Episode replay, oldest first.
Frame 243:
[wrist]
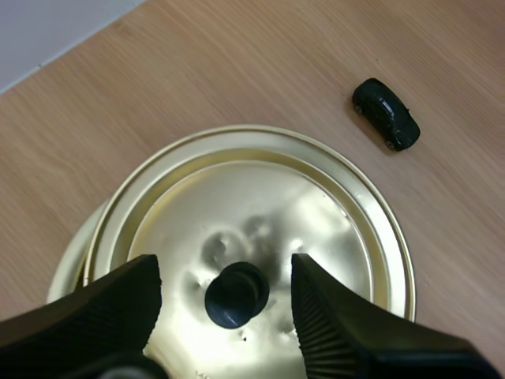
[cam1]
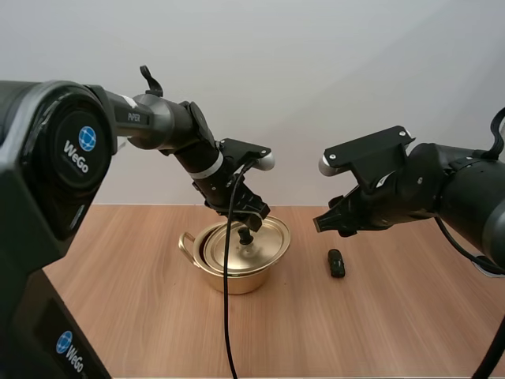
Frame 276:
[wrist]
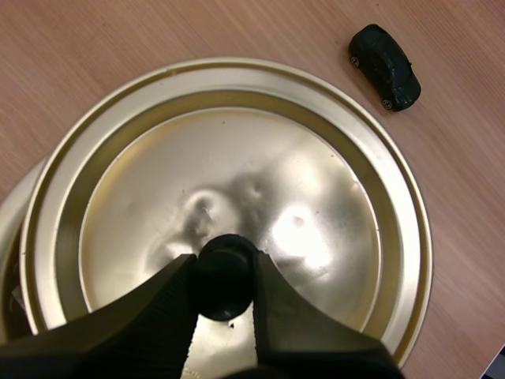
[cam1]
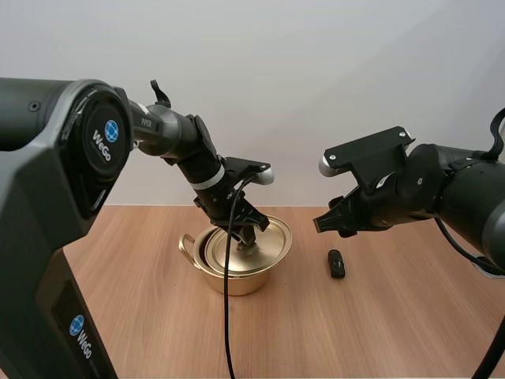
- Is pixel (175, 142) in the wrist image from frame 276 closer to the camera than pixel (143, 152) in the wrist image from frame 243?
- Yep
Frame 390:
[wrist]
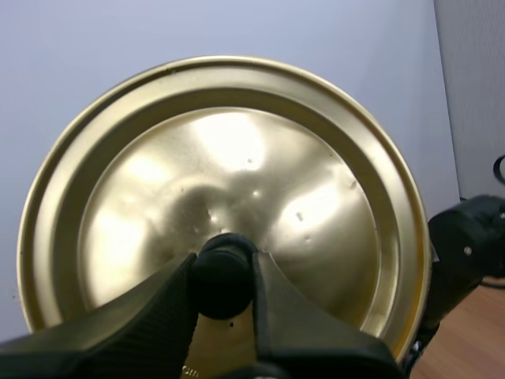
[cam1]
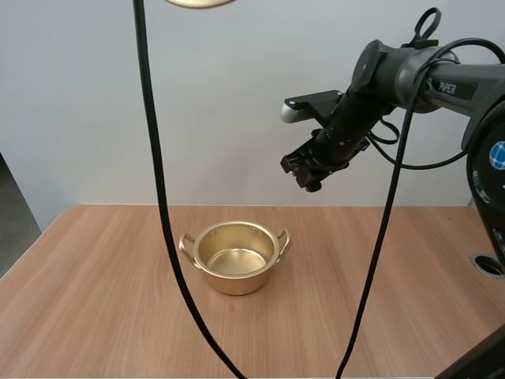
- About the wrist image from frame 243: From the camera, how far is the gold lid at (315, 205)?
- Approx. 154 millimetres
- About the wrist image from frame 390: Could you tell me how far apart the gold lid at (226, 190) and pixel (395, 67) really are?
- Approx. 581 millimetres
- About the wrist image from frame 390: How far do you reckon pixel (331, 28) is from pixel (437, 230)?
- Approx. 387 millimetres
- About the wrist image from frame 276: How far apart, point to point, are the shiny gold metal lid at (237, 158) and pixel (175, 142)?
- Approx. 29 millimetres
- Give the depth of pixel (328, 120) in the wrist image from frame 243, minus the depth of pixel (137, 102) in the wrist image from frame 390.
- 134 millimetres
